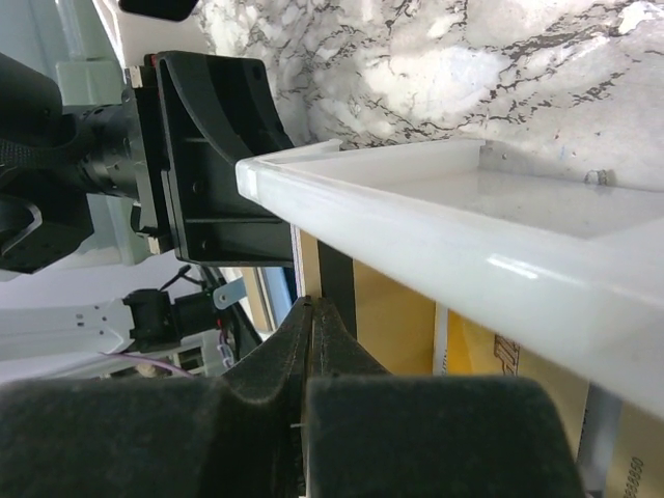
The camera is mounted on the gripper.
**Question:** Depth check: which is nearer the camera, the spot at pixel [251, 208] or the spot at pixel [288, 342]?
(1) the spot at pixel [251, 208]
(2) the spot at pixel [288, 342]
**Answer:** 2

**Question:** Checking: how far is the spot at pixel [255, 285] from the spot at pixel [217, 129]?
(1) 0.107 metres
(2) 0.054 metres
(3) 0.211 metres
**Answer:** 3

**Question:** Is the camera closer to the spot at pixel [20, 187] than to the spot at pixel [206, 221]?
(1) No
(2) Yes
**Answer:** 1

